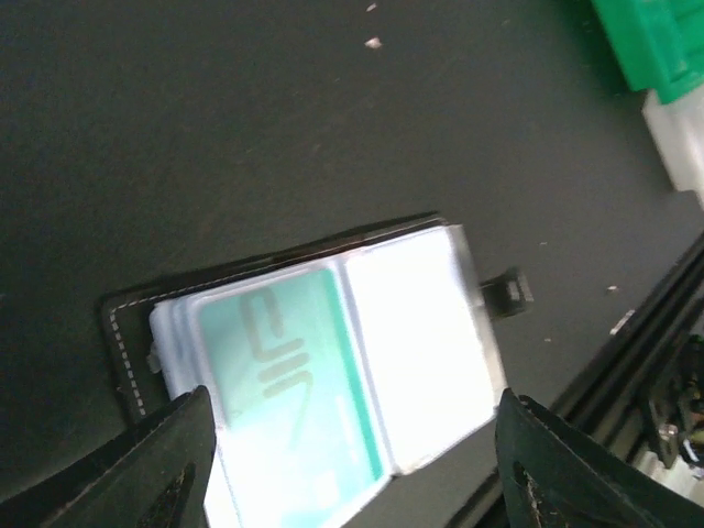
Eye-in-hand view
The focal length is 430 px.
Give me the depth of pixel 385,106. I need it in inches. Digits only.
8.0

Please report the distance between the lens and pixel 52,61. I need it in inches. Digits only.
4.9

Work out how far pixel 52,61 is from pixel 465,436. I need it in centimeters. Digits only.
22.4

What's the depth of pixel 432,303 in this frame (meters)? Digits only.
0.192

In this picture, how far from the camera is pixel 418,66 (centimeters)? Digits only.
21.9

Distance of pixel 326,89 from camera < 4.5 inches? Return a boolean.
false

